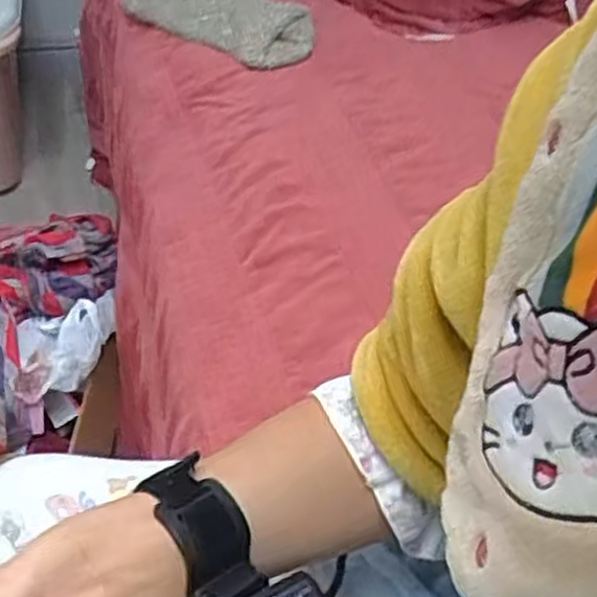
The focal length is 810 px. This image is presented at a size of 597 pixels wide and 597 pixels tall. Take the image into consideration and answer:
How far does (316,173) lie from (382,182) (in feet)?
0.243

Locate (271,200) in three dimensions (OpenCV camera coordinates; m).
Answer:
(-0.030, -0.106, 0.870)

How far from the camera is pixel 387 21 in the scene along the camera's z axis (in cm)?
111.2

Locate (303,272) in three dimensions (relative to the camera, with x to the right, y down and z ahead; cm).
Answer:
(0.4, -2.6, 81.6)

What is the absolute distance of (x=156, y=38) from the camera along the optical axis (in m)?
1.052

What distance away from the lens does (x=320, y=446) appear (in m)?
0.399

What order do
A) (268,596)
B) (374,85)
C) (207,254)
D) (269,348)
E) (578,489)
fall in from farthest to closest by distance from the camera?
(374,85) > (207,254) > (269,348) > (268,596) > (578,489)

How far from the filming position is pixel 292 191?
0.883m

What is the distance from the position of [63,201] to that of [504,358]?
138.5cm

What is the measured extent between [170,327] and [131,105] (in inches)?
15.17

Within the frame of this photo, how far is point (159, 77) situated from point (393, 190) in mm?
341

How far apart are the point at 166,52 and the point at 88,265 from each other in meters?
0.304

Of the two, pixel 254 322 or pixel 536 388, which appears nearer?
pixel 536 388

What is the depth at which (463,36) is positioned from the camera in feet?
3.681

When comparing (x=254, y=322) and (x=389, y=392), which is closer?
(x=389, y=392)

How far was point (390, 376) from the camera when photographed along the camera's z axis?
0.402 meters

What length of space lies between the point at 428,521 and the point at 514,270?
0.186m

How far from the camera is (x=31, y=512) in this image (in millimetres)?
592

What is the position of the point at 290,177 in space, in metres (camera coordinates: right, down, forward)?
(-0.010, -0.135, 0.897)

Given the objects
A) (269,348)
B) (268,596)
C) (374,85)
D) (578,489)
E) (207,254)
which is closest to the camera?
(578,489)

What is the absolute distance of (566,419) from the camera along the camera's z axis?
0.812 ft

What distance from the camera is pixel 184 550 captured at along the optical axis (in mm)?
349

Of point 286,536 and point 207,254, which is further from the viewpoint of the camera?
point 207,254
